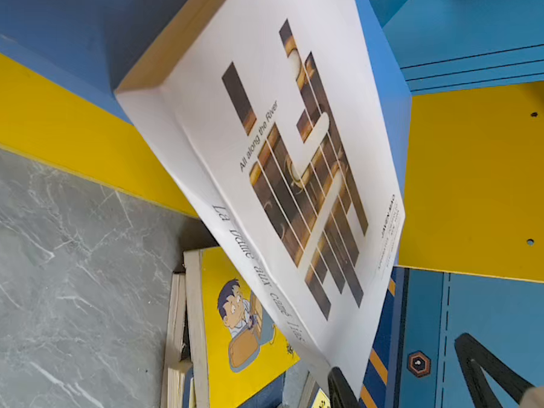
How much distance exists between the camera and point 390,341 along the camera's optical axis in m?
0.846

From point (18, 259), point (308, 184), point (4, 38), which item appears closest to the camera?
point (4, 38)

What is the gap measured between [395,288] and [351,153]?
2.157ft

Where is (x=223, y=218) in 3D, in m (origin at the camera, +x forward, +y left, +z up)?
(0.169, 0.021, -0.006)

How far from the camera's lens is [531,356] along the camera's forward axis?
736mm

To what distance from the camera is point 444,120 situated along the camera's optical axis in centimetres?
49.7

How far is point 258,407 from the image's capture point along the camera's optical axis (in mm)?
455

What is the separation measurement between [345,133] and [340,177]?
2.7 centimetres

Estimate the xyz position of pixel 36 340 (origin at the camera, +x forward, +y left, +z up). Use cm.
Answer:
(25.9, 15.7, -8.5)

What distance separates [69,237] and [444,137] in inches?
16.40

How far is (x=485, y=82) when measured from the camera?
0.680 m

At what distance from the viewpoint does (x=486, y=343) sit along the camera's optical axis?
2.529 feet

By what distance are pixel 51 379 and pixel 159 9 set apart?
0.789 feet

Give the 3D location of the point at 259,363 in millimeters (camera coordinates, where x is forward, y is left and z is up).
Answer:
(419, 15, -154)

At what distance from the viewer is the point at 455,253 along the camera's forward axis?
0.458 m

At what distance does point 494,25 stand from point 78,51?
0.581 m

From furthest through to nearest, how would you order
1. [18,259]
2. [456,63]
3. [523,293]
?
[523,293]
[456,63]
[18,259]

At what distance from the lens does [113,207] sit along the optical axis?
310 mm

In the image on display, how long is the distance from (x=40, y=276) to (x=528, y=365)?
0.790m

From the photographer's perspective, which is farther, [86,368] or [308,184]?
[86,368]

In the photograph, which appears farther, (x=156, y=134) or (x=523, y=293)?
(x=523, y=293)

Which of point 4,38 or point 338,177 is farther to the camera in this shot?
point 338,177

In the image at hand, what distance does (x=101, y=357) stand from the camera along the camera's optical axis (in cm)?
30.4
